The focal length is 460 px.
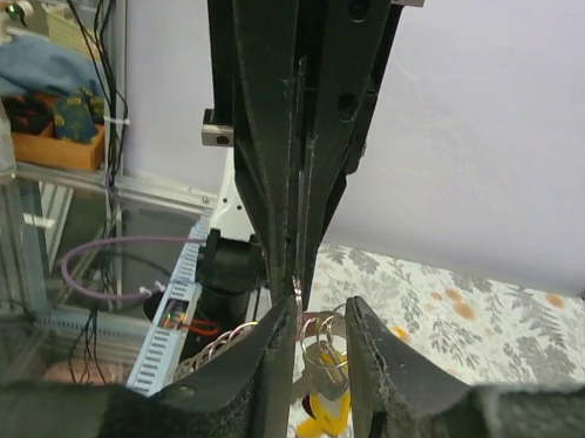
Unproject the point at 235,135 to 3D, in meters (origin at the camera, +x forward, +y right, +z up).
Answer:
(0.204, -0.025, 0.036)

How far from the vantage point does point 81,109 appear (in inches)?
34.74

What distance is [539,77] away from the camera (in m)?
0.731

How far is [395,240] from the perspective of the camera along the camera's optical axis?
0.922m

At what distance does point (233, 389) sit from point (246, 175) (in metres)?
0.152

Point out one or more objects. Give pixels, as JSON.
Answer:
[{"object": "yellow key", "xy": [327, 416]}, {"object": "rings", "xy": [320, 342]}]

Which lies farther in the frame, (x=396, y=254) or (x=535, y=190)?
(x=396, y=254)

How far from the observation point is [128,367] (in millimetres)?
571

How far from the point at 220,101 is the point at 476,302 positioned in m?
0.728

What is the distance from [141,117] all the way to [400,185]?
47.6 centimetres

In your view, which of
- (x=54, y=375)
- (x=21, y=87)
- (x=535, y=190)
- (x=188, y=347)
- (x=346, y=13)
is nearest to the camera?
(x=346, y=13)

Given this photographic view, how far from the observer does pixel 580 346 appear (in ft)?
2.525

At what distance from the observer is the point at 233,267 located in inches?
21.37

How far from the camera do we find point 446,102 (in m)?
0.766

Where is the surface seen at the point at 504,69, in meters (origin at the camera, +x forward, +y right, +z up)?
(0.729, 0.342, 0.241)

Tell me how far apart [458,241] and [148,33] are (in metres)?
0.674

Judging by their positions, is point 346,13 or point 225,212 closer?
point 346,13

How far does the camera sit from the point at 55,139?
0.811 metres
